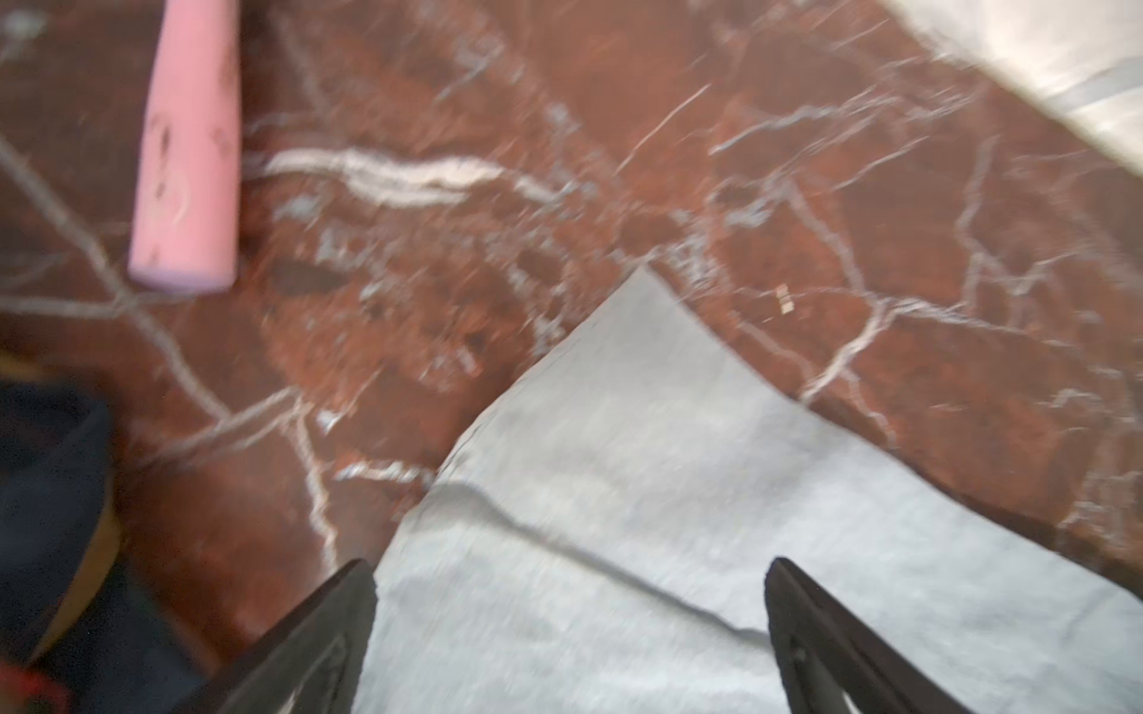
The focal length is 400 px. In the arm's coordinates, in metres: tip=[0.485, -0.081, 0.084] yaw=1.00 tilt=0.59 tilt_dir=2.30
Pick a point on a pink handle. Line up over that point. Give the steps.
Pink handle: pixel (184, 239)
Going straight down, the gripper lands at: (538, 516)
Gap right in the picture ≈ -0.115 m
Gap up in the picture ≈ 0.088 m
Picture right, in the arm's axes = (cos(yaw), sin(yaw)) = (cos(1.00), sin(1.00)) = (0.540, 0.841)
Picture up, in the arm's axes = (-sin(yaw), cos(yaw)) = (-0.841, 0.540)
Move = gap right · picture right + gap up · picture up = -0.115 · (0.540, 0.841) + 0.088 · (-0.841, 0.540) = (-0.136, -0.049) m
Target = tip + move = (0.485, -0.081) + (-0.136, -0.049) = (0.349, -0.130) m
Length of the move = √((-0.136)² + (-0.049)²) = 0.145 m
Lined up already (within 0.02 m)? 0.145 ≥ 0.02, so no
